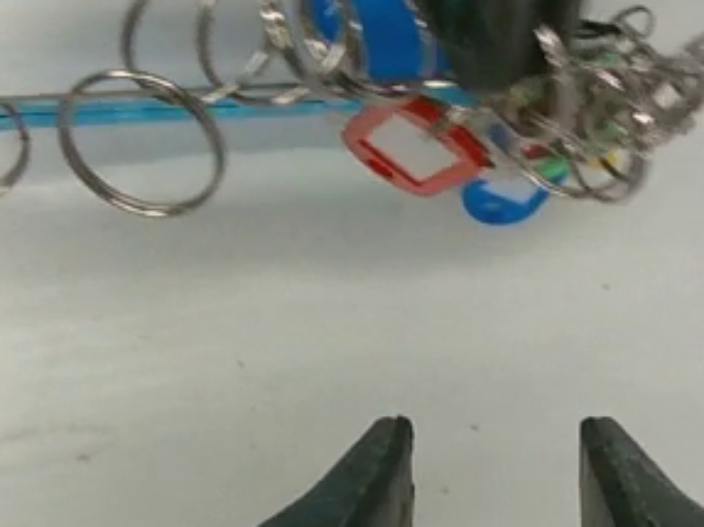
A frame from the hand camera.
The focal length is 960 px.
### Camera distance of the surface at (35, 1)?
24.2 centimetres

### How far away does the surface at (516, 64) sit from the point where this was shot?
12.4 centimetres

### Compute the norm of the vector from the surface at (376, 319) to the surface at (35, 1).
11.4 centimetres

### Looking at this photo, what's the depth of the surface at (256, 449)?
26.5 centimetres

